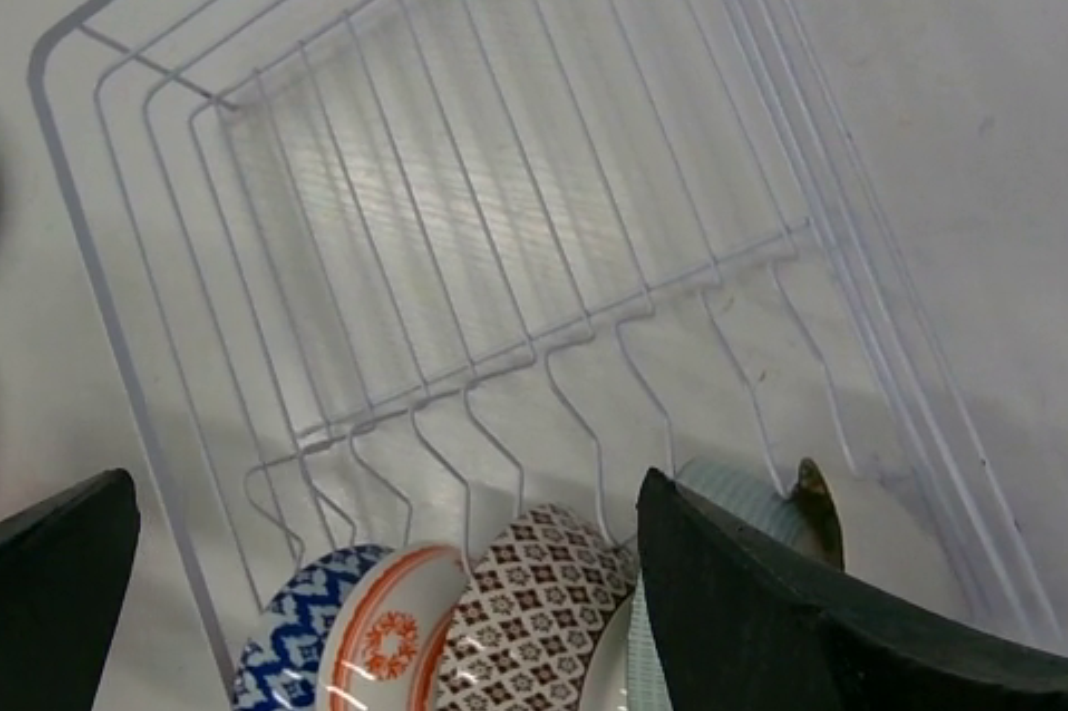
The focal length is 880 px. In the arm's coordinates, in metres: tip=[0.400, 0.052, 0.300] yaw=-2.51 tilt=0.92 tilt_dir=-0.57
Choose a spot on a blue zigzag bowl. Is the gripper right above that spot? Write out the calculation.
Blue zigzag bowl: pixel (297, 669)
Spot straight below the gripper: (673, 401)
Gap right in the picture ≈ -0.126 m
Gap up in the picture ≈ -0.105 m
Picture right, in the arm's axes = (cos(yaw), sin(yaw)) = (cos(-2.51), sin(-2.51)) = (-0.807, -0.590)
Picture up, in the arm's axes = (-sin(yaw), cos(yaw)) = (0.590, -0.807)
Move = gap right · picture right + gap up · picture up = -0.126 · (-0.807, -0.590) + (-0.105) · (0.590, -0.807) = (0.040, 0.159) m
Goal = tip + move = (0.400, 0.052) + (0.040, 0.159) = (0.440, 0.211) m
Distance to move = √(0.040² + 0.159²) = 0.164 m
Lined up (within 0.02 m)? 0.164 ≥ 0.02, so no
